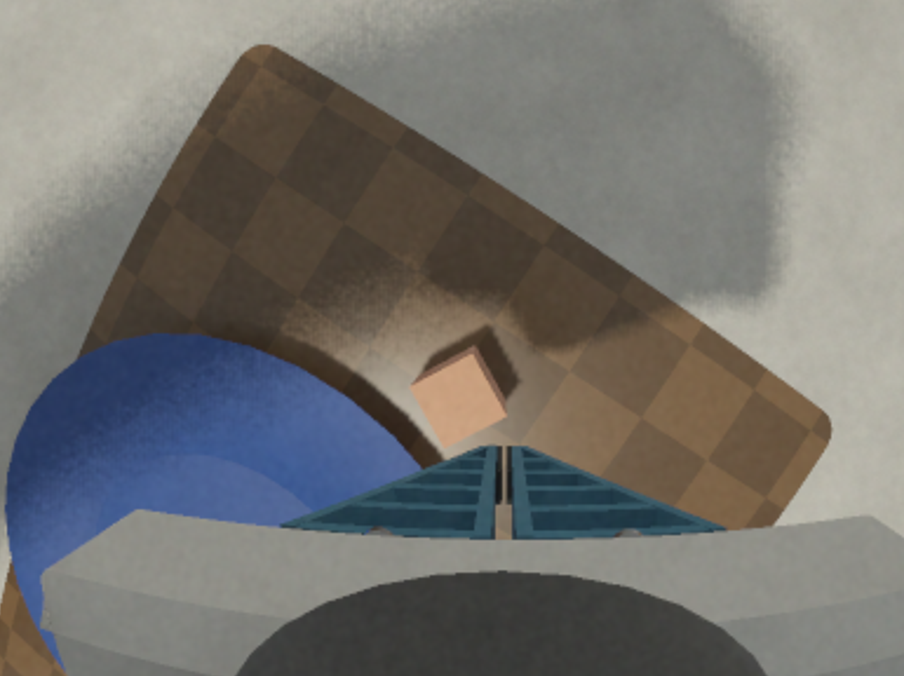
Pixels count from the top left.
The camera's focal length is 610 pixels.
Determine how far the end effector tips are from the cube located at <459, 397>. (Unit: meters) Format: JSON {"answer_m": 0.051}
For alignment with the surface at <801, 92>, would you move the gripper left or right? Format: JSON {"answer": "right"}
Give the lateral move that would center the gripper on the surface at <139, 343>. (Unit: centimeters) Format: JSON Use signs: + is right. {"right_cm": -14.5}
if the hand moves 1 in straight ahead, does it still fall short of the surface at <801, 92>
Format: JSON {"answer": true}
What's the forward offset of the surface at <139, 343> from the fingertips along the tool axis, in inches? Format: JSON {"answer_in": 2.2}
